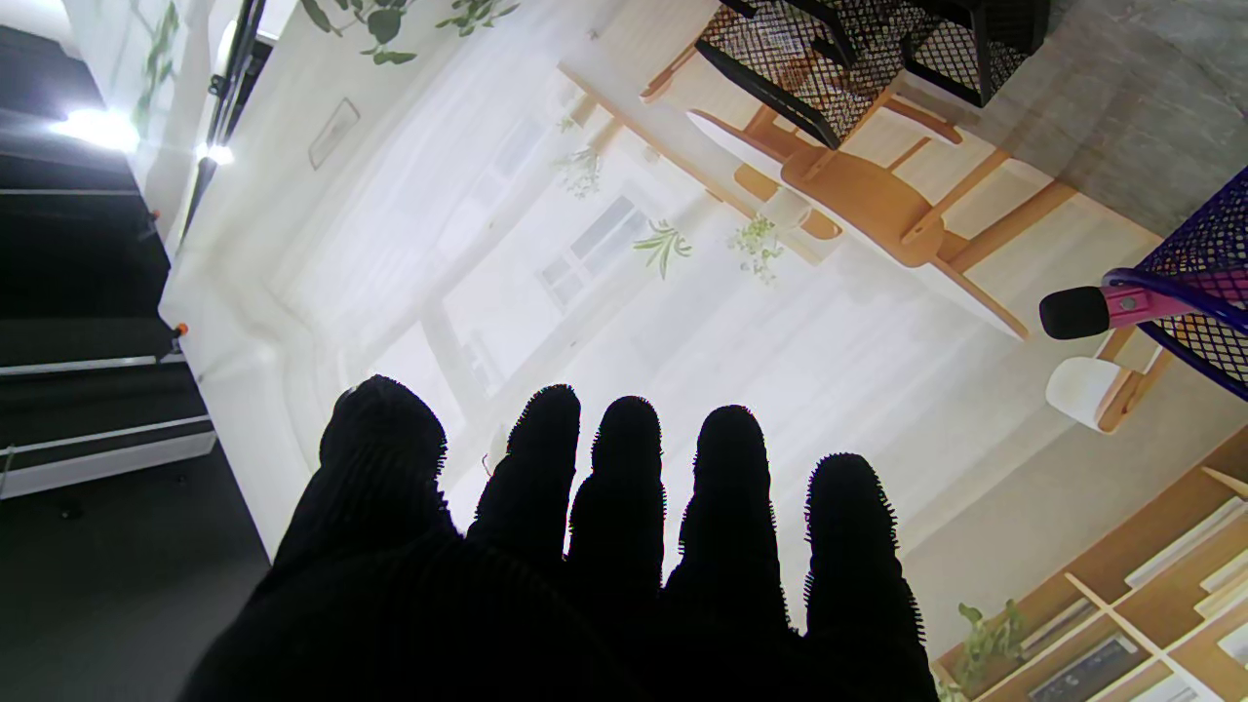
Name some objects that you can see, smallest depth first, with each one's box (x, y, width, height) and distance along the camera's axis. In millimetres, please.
1. blue mesh basket: [1103, 168, 145, 233], 161 mm
2. pink microphone: [1039, 270, 209, 69], 175 mm
3. black mesh basket: [902, 0, 147, 107], 270 mm
4. black mesh basket: [696, 0, 230, 148], 290 mm

